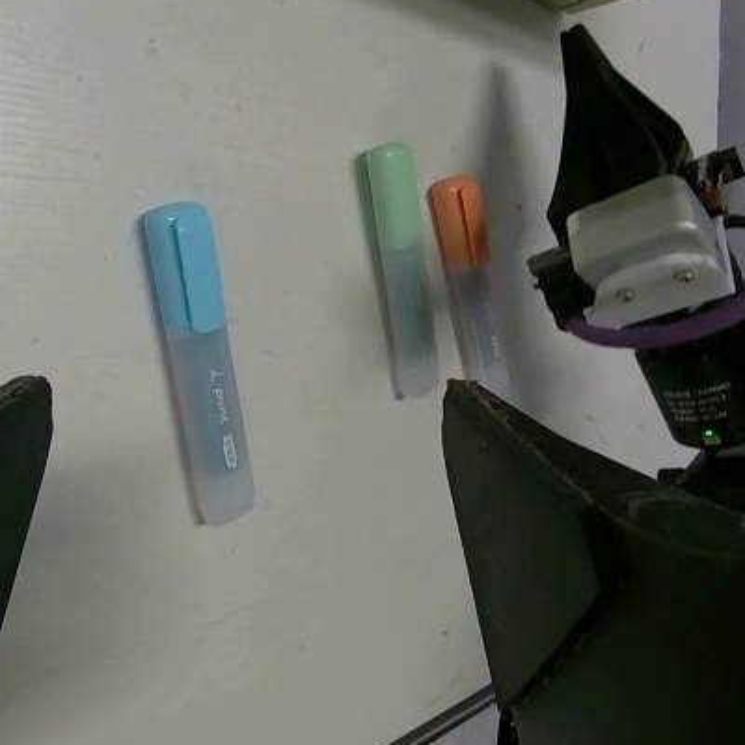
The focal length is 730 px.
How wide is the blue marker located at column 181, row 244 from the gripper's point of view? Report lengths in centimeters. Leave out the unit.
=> 2.1
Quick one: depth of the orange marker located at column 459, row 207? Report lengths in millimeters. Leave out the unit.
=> 357
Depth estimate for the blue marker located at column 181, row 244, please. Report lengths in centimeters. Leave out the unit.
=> 24.9
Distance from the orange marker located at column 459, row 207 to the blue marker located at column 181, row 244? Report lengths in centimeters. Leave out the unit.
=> 16.6
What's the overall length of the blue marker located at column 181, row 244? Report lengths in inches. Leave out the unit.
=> 4.7
